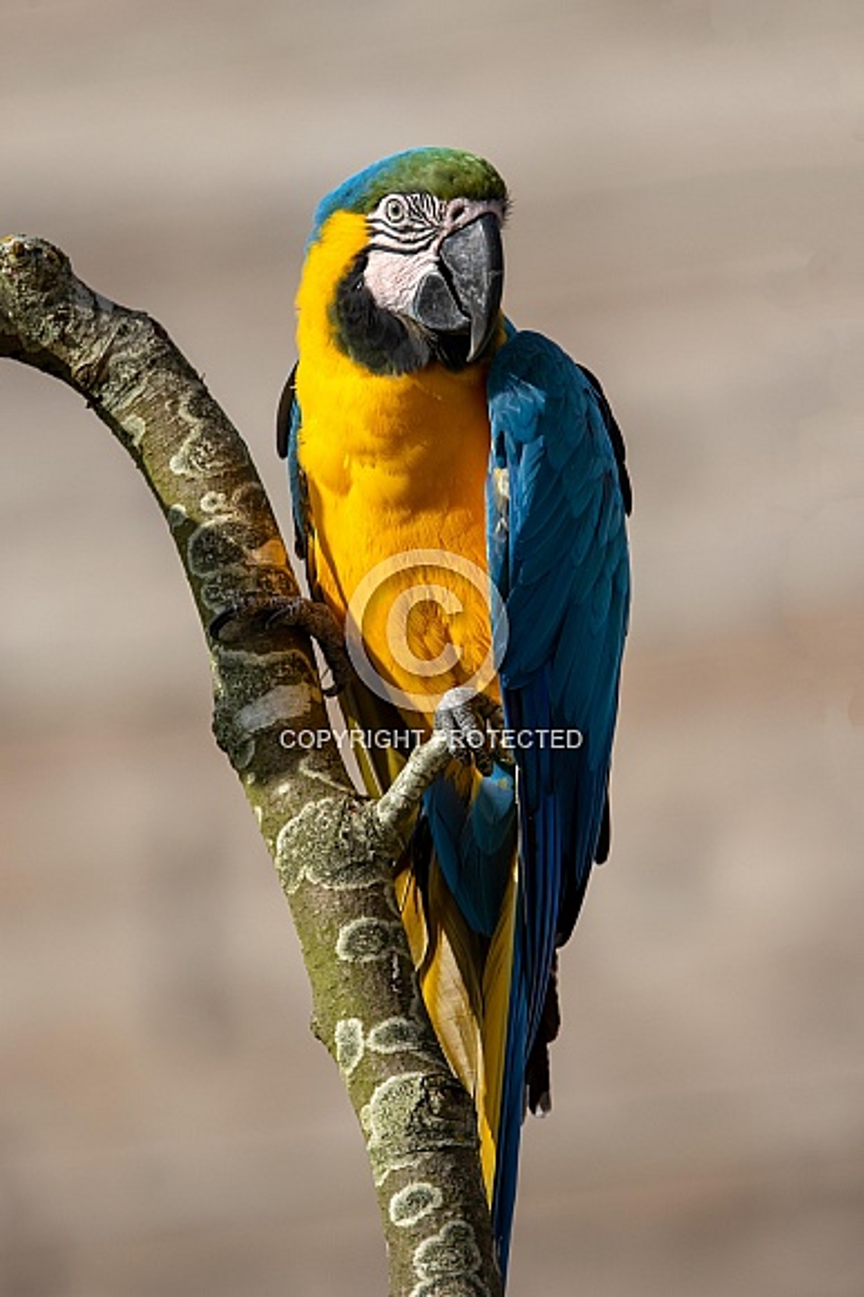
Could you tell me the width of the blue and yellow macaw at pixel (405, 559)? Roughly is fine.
It's about 0.2m across.
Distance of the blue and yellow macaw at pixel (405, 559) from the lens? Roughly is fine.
Looks like 1.9m.
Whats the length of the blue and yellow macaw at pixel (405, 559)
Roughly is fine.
close to 0.8m
